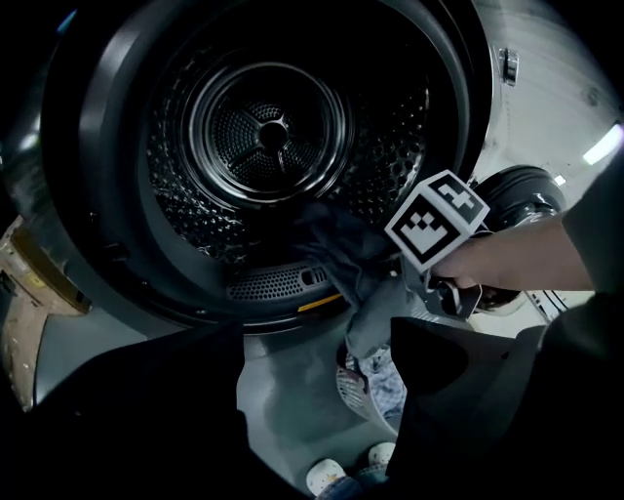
Subtracting the depth of the surface at column 190, row 314 from that of the surface at column 337, row 112 gives 0.259 metres.
The distance from the camera to the surface at column 295, row 287 is 0.238 metres.
The camera's distance to the surface at column 310, row 180 comes out to 0.558 metres.
Of the surface at column 334, row 157 and the surface at column 394, row 161, the camera is closer to the surface at column 394, row 161.
The actual distance between the surface at column 334, row 157 and the surface at column 295, row 287 is close to 0.510 metres.
From the surface at column 337, row 112 to the surface at column 248, row 177 it is 0.382 metres.
Taking depth into account, the surface at column 190, row 314 and the surface at column 394, row 161 are 0.543 metres apart.
